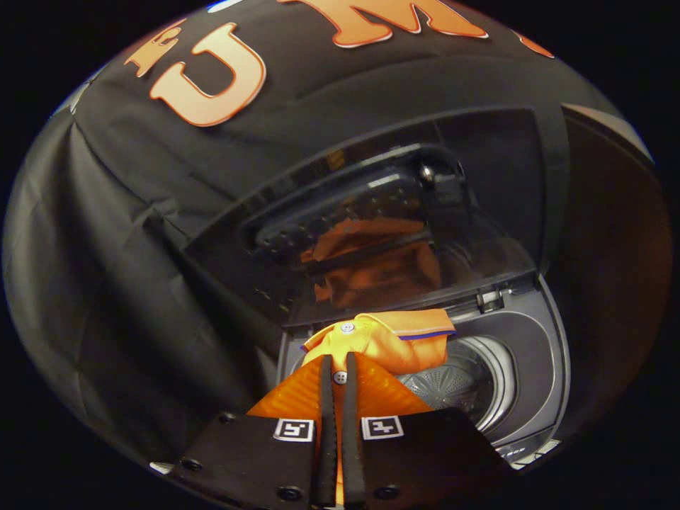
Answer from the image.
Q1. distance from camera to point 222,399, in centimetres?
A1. Roughly 46.4 cm.

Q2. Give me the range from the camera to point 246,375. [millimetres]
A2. Roughly 557 mm.

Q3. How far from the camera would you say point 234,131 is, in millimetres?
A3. Roughly 427 mm.

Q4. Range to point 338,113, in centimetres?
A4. Roughly 39.2 cm.

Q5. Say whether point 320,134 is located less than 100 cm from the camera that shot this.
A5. Yes.

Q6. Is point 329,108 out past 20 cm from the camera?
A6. Yes.

